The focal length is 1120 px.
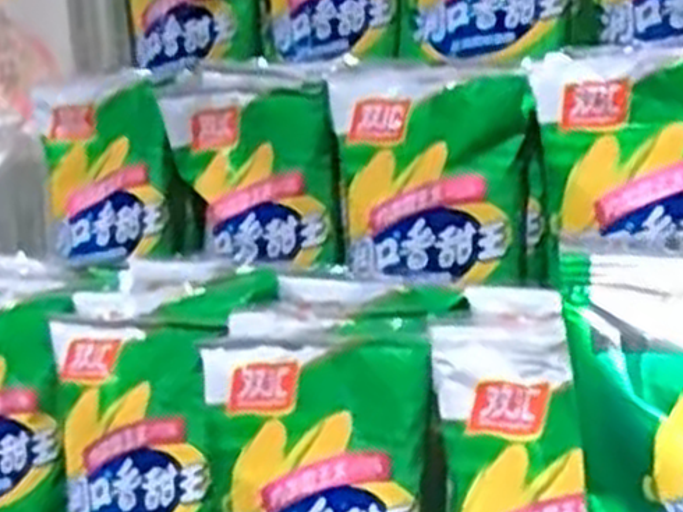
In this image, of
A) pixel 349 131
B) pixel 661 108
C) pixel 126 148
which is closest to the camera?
pixel 661 108

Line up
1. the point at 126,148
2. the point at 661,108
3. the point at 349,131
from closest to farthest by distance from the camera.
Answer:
1. the point at 661,108
2. the point at 349,131
3. the point at 126,148

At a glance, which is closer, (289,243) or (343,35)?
(289,243)

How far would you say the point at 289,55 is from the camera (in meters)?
0.68

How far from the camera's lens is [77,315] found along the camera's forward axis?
1.901 feet

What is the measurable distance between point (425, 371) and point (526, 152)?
122 mm

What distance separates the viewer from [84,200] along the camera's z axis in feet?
2.17

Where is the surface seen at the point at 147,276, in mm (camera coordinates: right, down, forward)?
(-108, 12, 618)

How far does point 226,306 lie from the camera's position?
565mm

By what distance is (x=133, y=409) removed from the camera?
0.55m

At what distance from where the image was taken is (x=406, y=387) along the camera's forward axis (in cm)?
48.2

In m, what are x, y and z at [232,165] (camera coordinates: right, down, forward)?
(-0.059, -0.049, 0.601)

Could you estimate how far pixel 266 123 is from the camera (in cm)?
59.5

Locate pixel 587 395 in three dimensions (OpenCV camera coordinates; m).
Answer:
(0.045, 0.026, 0.206)

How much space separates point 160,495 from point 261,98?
0.698 ft

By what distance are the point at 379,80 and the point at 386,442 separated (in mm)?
187

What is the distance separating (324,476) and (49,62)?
35.8cm

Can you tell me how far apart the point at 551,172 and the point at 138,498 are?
0.834 feet

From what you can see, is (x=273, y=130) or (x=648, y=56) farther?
(x=273, y=130)

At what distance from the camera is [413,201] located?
1.800ft

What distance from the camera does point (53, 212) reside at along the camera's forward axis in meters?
0.67

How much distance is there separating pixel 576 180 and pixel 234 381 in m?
0.18

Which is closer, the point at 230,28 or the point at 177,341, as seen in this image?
the point at 177,341
